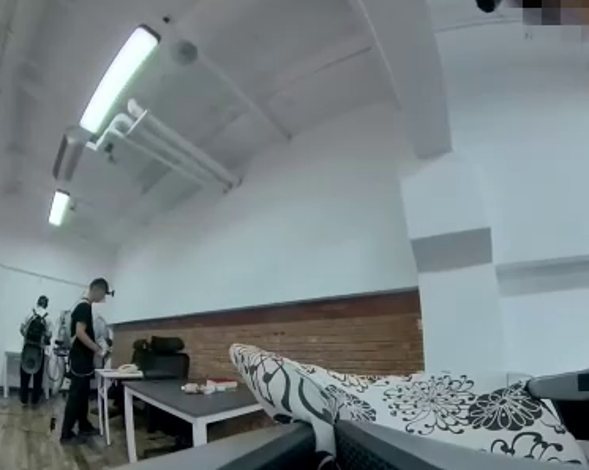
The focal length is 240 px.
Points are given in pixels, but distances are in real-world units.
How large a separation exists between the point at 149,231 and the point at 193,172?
6.867 ft

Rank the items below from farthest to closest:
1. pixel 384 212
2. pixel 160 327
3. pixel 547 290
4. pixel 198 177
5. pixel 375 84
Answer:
1. pixel 160 327
2. pixel 198 177
3. pixel 375 84
4. pixel 384 212
5. pixel 547 290

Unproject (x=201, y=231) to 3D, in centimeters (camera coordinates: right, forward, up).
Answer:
(-109.8, 285.1, 7.3)

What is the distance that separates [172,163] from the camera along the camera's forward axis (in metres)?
2.42

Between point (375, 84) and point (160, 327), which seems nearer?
point (375, 84)

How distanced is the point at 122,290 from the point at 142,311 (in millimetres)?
1323

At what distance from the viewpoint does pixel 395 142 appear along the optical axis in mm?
1755

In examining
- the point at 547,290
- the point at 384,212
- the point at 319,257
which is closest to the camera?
the point at 547,290

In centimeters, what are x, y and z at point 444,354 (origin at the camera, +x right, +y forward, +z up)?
(75.7, 95.3, -57.1)

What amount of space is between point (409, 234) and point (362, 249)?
412 mm

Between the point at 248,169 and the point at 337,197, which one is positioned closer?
the point at 337,197

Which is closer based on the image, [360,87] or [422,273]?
[422,273]

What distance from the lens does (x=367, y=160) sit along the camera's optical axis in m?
1.84

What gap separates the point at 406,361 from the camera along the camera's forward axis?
1197 millimetres

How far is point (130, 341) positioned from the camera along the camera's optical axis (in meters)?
3.48

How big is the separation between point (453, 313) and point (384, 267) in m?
0.51

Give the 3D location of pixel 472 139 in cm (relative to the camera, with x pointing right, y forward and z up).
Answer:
(110.9, 132.8, 69.0)

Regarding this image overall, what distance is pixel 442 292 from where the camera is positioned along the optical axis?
1.10 m

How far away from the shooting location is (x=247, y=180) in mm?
2665

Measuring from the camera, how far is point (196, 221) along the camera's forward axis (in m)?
3.01

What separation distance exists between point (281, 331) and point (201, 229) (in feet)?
5.52

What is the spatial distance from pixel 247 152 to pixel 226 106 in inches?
21.49

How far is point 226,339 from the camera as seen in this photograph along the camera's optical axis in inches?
84.95
